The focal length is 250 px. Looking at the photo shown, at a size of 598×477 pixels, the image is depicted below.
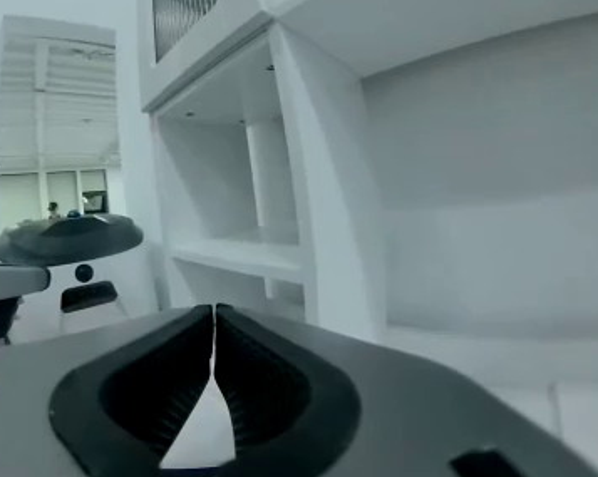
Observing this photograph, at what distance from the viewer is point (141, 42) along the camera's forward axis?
30.4 centimetres

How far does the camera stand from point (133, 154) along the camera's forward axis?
1053 millimetres

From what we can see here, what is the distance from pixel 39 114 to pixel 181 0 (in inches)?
134.24

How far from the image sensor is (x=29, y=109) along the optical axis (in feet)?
5.047

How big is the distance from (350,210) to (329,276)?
86mm

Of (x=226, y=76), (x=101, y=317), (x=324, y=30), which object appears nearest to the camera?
(x=324, y=30)

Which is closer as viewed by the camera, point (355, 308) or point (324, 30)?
point (324, 30)

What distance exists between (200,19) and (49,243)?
684mm

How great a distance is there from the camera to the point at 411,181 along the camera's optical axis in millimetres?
412

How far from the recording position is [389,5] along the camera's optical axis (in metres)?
0.191

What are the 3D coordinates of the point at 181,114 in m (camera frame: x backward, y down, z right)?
(-0.352, -0.204, -0.188)

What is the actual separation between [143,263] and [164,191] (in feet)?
1.632

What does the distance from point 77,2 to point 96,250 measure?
1726mm

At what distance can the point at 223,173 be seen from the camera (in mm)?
475

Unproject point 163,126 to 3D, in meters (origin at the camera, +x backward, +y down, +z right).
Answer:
(-0.352, -0.186, -0.223)

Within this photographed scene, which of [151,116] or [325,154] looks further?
[151,116]

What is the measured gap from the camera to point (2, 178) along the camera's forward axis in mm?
2481

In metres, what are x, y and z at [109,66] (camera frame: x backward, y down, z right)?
(-1.537, -1.594, -1.705)

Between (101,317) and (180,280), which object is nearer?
(180,280)

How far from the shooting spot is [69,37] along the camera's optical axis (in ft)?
2.783

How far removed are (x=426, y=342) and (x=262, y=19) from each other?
0.509m

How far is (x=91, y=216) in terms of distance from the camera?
583mm

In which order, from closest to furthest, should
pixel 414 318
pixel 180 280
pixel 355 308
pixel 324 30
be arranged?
1. pixel 324 30
2. pixel 355 308
3. pixel 180 280
4. pixel 414 318
